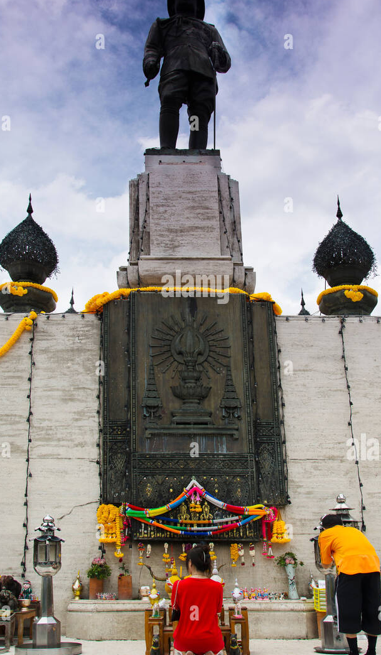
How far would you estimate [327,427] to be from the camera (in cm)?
1464

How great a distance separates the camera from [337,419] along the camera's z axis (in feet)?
48.3

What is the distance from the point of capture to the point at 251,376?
47.9 feet

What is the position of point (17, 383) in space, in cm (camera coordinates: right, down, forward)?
(-366, 118, 1457)

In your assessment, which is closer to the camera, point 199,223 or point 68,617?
point 68,617

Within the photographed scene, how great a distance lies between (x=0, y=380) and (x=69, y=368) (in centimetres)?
145

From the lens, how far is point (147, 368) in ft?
47.0

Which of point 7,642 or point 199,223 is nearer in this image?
point 7,642

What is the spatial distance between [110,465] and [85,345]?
2713mm

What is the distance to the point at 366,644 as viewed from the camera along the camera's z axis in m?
10.7

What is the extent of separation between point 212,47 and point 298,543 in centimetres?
1235

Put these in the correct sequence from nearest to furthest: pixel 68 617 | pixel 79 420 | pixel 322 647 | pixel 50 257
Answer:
pixel 322 647 → pixel 68 617 → pixel 79 420 → pixel 50 257

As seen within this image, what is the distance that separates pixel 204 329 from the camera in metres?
14.7

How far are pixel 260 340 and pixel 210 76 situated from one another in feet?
24.2

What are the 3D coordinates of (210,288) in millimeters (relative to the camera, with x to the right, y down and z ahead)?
(455, -883, 15524)

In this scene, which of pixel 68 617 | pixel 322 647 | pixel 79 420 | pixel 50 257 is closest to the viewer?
pixel 322 647

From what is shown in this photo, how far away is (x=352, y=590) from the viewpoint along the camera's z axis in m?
8.41

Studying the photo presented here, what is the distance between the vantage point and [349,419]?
14704 millimetres

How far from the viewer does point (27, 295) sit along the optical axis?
16.4 m

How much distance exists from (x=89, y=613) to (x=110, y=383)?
4.48 m

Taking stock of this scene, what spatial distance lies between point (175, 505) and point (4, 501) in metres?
3.43

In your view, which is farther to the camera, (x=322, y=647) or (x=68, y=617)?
(x=68, y=617)

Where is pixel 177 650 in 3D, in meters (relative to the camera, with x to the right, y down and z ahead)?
(-0.15, 3.75, 8.02)
